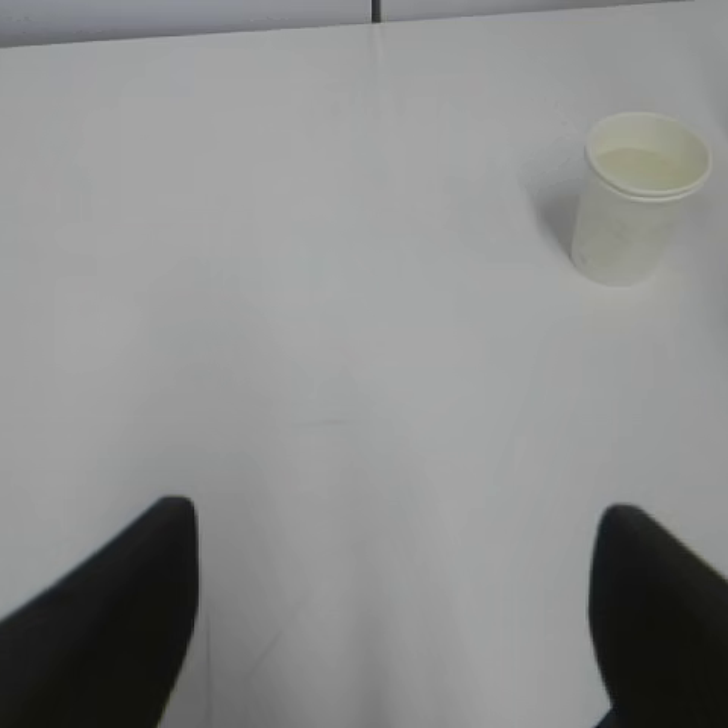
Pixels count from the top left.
The straight-line distance between the gripper tips and the cup at column 637, row 197 is 31 cm.
